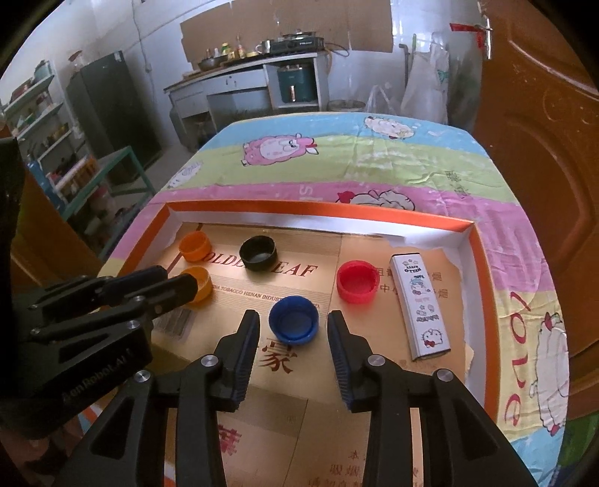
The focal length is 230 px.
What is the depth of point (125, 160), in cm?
172.2
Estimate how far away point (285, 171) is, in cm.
27.6
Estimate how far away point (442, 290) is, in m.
0.145
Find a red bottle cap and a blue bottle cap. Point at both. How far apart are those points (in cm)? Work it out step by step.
Red bottle cap: pixel (358, 278), depth ~ 15.9 cm
Blue bottle cap: pixel (294, 315), depth ~ 14.4 cm
Gap across the image ~ 5.0 cm
Depth gap = 15.9 - 14.4 = 1.5 cm
Total distance = sqrt(gap across the image**2 + depth gap**2) = sqrt(5.0**2 + 1.5**2) = 5.2 cm
